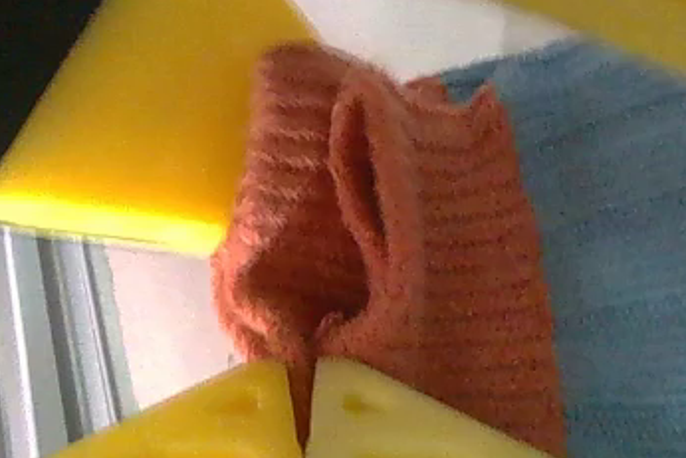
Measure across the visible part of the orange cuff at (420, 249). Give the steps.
True size ≈ 4.4 cm
Edges: (226, 239), (540, 256)
Size in the image = √((540 − 226)² + (256 − 239)²) = 314 px
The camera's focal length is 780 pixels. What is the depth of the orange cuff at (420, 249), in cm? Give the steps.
Depth = focal length × true size / size in the image = 780 × 4.4 / 314 = 10.9 cm
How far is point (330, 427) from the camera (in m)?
0.074
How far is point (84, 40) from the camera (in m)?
0.103
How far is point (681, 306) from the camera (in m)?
0.102
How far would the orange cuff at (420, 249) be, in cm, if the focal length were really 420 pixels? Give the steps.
Depth = focal length × true size / size in the image = 420 × 4.4 / 314 = 5.9 cm
